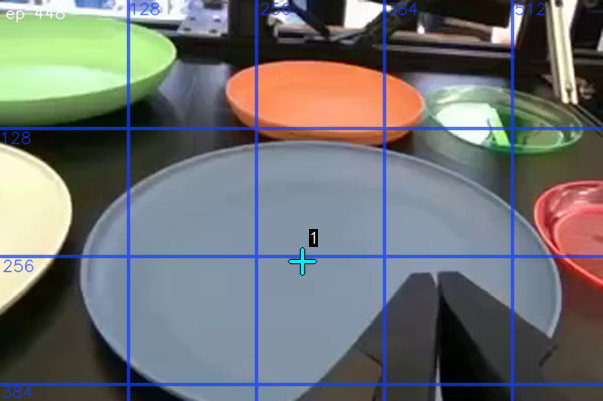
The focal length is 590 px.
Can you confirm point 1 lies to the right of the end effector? no
